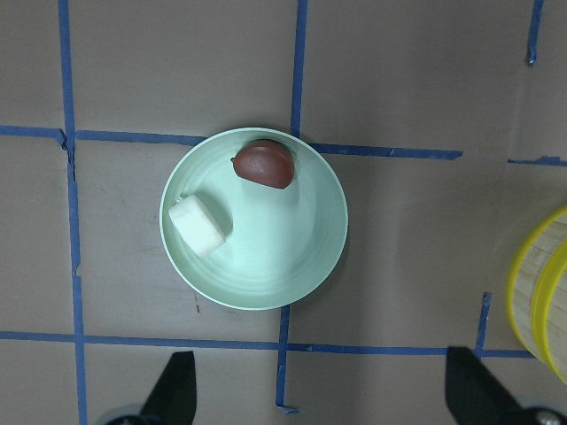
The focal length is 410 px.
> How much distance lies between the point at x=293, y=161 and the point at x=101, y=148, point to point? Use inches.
8.2 inches
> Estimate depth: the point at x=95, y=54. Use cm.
I'd say 42.3 centimetres.
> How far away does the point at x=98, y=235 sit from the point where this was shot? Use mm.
Maybe 462 millimetres.
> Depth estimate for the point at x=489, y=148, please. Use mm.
Estimated at 454 millimetres.
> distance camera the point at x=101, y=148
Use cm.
Looks like 44.3 centimetres.
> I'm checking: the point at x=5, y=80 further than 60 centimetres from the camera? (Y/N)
N
